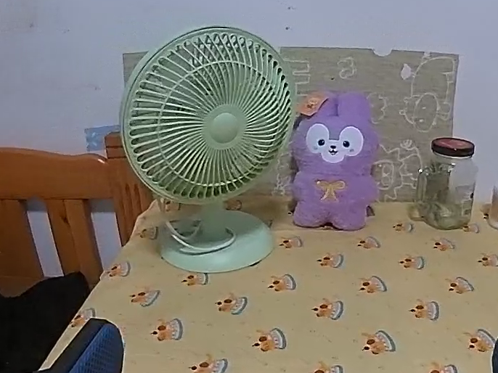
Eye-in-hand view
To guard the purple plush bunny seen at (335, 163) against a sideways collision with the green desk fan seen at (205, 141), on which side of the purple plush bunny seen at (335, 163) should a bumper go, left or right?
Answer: Left
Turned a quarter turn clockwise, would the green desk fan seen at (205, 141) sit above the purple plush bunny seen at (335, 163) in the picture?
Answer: Yes
